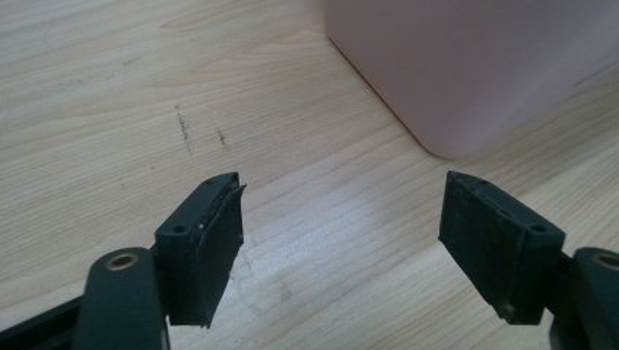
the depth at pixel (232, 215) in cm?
9.4cm
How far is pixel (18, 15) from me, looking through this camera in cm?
24.8cm
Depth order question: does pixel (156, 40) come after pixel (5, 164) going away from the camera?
yes
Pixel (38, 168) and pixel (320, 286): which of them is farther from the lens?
pixel (38, 168)
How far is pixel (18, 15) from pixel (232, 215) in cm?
29.2cm
